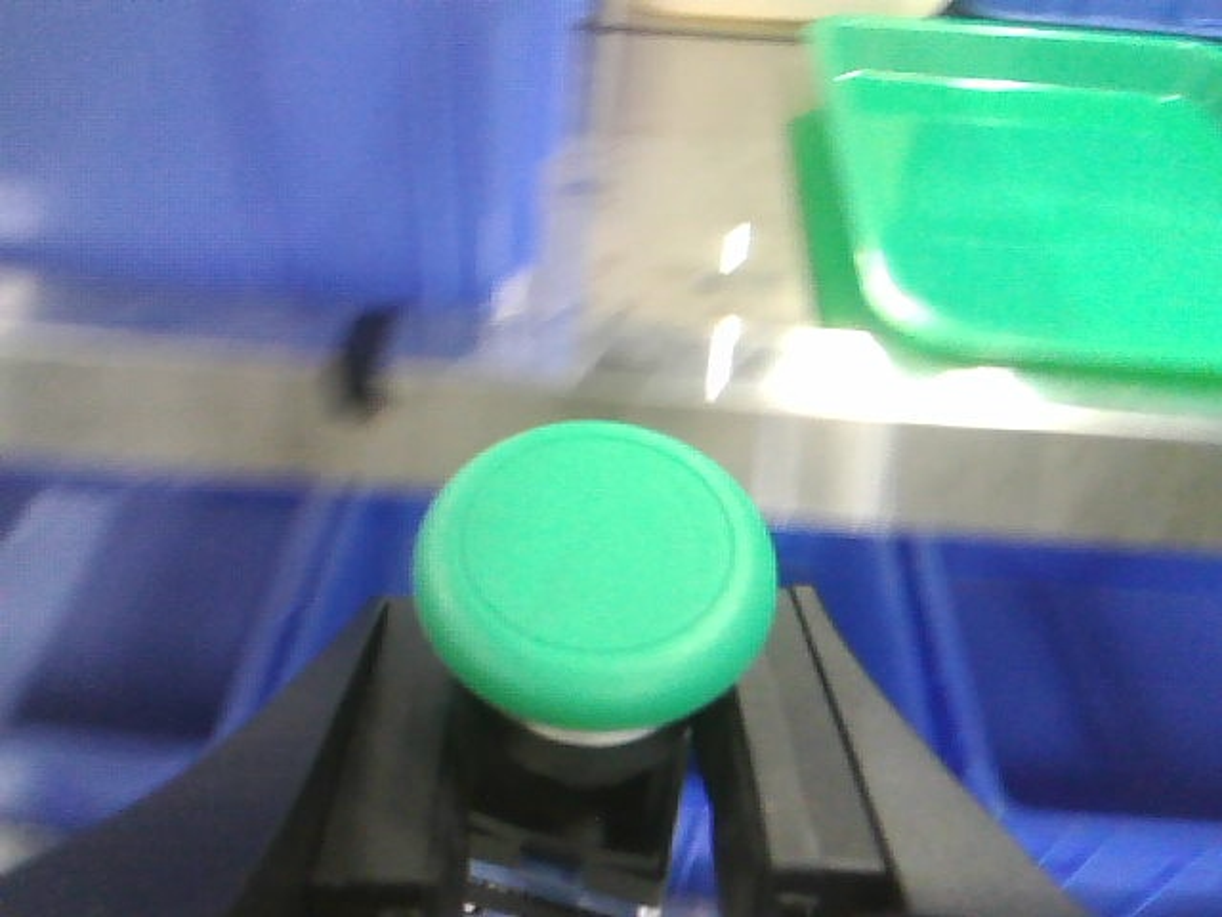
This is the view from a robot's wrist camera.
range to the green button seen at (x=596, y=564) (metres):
0.089
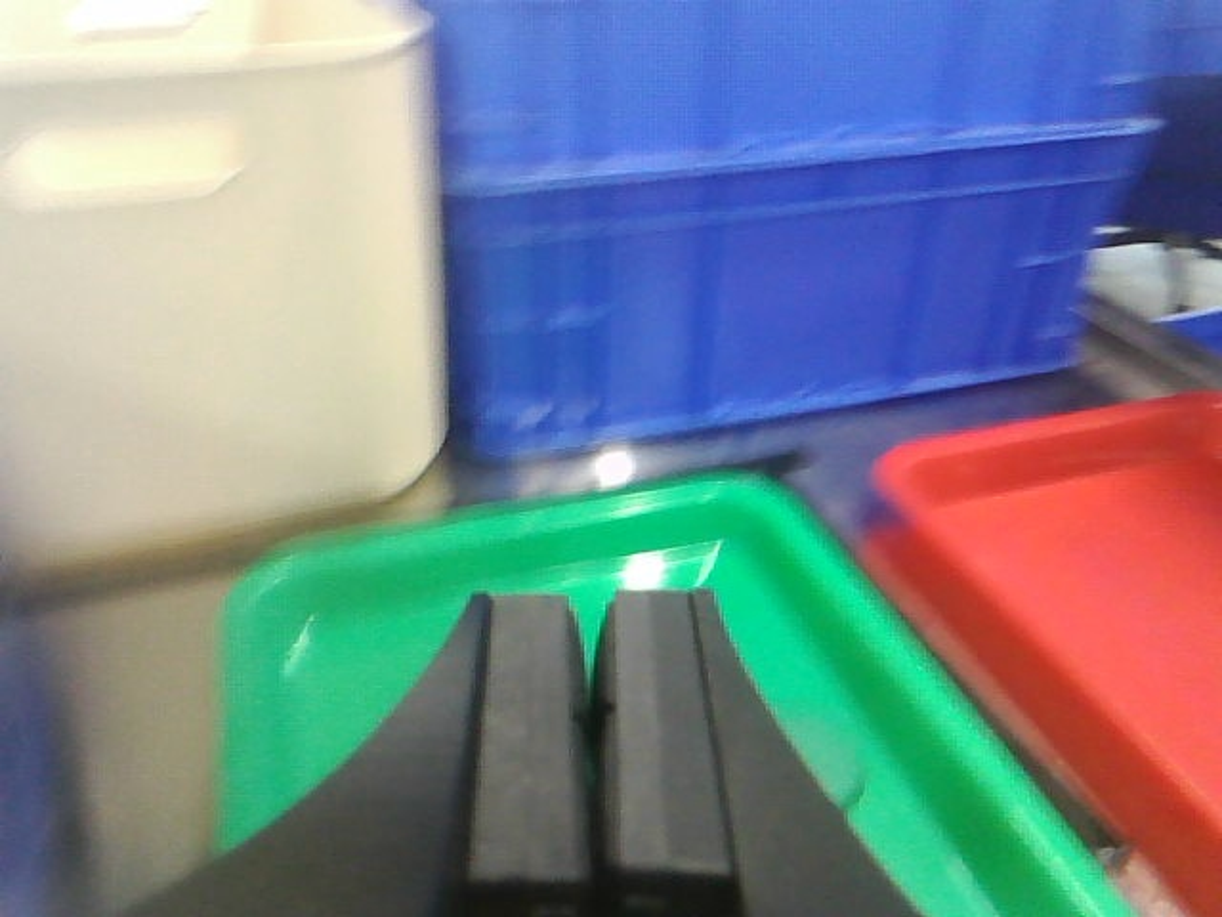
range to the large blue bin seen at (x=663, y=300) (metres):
0.510
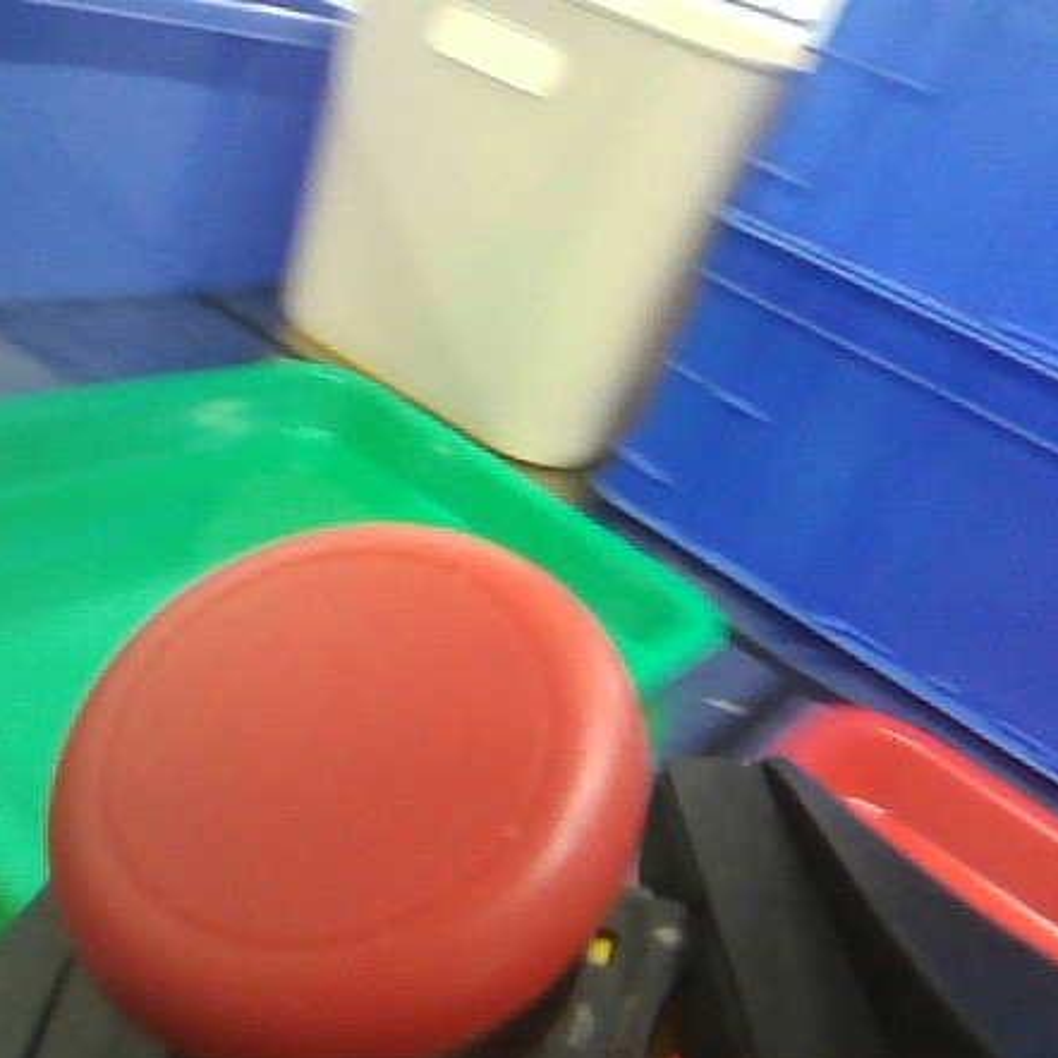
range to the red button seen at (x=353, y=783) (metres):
0.076
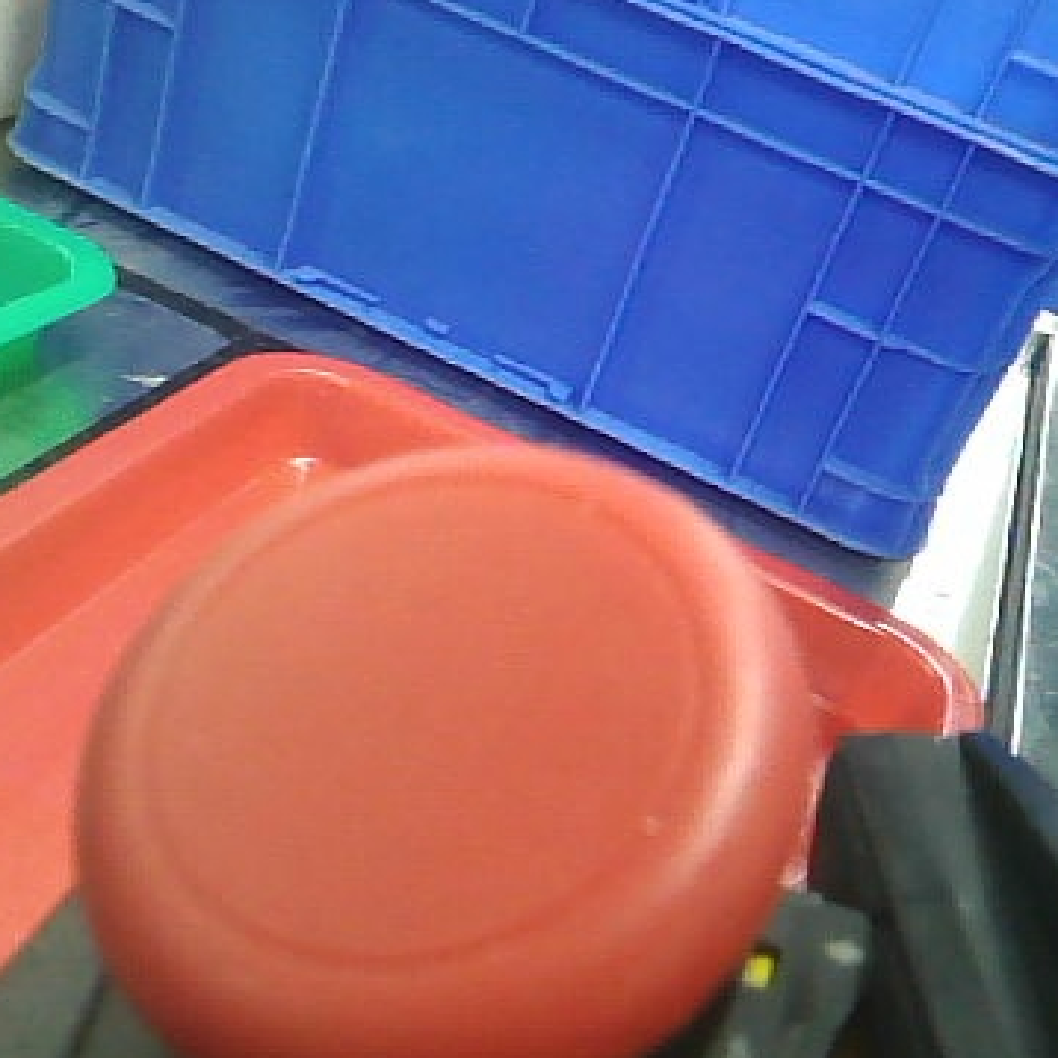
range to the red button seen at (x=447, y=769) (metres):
0.078
